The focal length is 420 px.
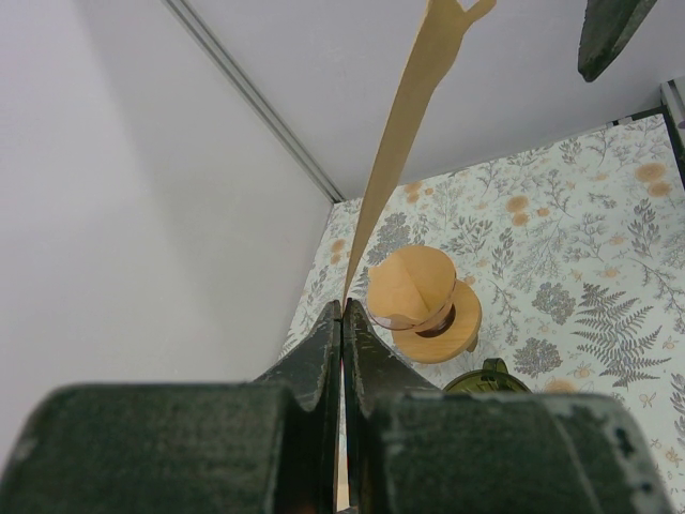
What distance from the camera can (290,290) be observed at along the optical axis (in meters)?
0.94

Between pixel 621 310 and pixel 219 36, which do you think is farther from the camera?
pixel 219 36

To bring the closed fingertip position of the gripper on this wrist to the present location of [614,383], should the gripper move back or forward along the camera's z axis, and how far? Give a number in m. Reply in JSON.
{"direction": "forward", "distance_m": 0.357}

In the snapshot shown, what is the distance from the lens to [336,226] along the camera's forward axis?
1.04 meters

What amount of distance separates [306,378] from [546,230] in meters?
0.70

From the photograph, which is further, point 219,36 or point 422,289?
point 219,36

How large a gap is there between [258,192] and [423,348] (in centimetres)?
55.5

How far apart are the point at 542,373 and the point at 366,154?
0.64 m

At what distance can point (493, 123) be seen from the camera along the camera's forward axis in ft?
2.85

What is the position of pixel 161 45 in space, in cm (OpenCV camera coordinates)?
(-34.7, -39.3, 76.7)

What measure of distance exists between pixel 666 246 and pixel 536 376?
0.25 m

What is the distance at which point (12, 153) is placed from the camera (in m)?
0.55

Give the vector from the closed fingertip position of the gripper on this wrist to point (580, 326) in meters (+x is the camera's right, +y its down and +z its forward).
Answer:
(0.319, 0.073, 0.420)

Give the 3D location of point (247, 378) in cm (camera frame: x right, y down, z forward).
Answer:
(-19.4, 23.0, 80.2)

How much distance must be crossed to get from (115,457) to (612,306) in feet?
2.14

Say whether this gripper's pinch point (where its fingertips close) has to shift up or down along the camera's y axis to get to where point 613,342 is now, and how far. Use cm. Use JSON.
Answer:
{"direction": "down", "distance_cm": 8.8}

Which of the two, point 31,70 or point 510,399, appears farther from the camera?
point 31,70

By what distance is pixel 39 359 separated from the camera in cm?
53.3

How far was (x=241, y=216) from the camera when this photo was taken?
0.86 m

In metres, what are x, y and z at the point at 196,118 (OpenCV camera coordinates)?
(-0.295, -0.271, 0.808)

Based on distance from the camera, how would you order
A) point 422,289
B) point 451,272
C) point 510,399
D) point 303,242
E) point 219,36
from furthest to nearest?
point 303,242, point 219,36, point 422,289, point 451,272, point 510,399

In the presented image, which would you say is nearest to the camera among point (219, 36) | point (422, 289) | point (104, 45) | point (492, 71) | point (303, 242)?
point (422, 289)

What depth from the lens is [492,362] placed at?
15.37 inches

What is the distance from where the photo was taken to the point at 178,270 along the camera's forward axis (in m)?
0.72

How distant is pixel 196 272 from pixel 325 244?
0.35 meters

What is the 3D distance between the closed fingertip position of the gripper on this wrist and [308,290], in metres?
0.80

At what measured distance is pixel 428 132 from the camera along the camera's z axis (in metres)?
0.92
